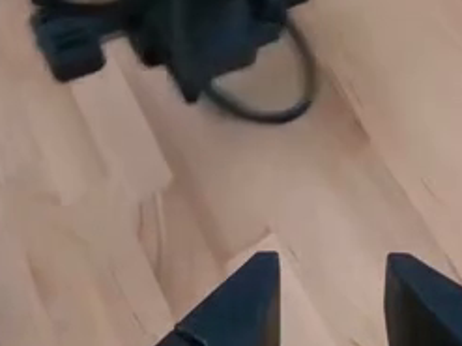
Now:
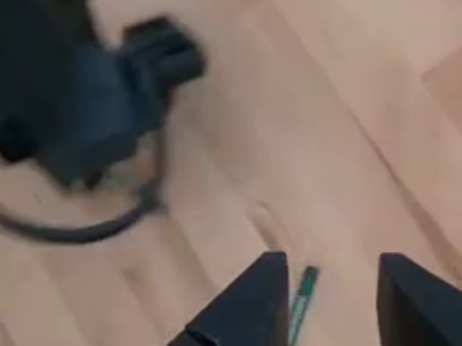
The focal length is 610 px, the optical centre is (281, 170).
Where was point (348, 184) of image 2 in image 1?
hidden
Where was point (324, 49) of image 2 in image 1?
[423, 197]
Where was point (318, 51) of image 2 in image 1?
[418, 198]
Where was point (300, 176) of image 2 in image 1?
hidden
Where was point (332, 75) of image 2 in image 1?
[430, 223]
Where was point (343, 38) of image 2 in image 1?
[442, 187]
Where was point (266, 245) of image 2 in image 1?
out of view
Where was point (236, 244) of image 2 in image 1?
out of view
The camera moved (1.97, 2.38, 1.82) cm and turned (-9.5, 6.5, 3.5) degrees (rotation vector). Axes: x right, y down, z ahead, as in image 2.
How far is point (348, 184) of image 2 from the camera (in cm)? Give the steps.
Same point in image 1: hidden, so can't triangulate
Depth by eye ~ 37.9 cm
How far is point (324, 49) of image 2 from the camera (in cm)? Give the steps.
Same point in image 1: (423, 197)
Lens distortion: small
Without the rotation = (423, 197) rotated by (9.5, -6.5, -3.5) degrees = (351, 89)
Disparity in y = 89 - 49 = 40 px
Pixels from centre = 89 - 170 = -81 px
Depth = (focal length * move down - pixels from centre * move ahead) / disparity = (610 * 2.38 - (-81) * 1.82) / 40 = (1451.8 - (-147.42)) / 40 = 1599.22 / 40 = 40.0 cm
